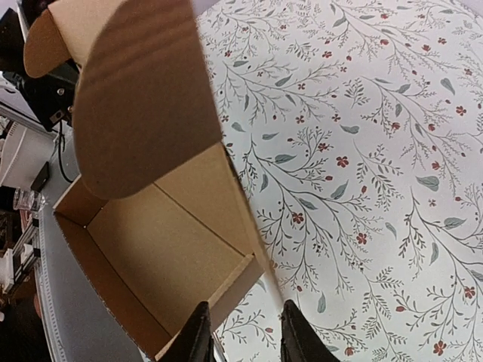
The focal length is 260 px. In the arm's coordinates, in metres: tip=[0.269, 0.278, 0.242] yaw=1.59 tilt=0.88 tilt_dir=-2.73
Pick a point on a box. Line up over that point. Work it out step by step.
Box: pixel (156, 222)
Spot straight below the gripper: (324, 281)
Gap right in the picture ≈ -0.119 m
Gap up in the picture ≈ 0.059 m
Picture right, in the arm's axes = (cos(yaw), sin(yaw)) = (cos(1.59), sin(1.59)) = (-0.019, 1.000)
Picture up, in the arm's axes = (-sin(yaw), cos(yaw)) = (-1.000, -0.019)
Move = gap right × picture right + gap up × picture up = -0.119 × (-0.019, 1.000) + 0.059 × (-1.000, -0.019) = (-0.057, -0.120) m
Target = tip + move = (0.269, 0.278) + (-0.057, -0.120) = (0.212, 0.158) m
Distance to move = √((-0.057)² + (-0.120)²) = 0.133 m
Already lined up (within 0.02 m)? 0.133 ≥ 0.02, so no
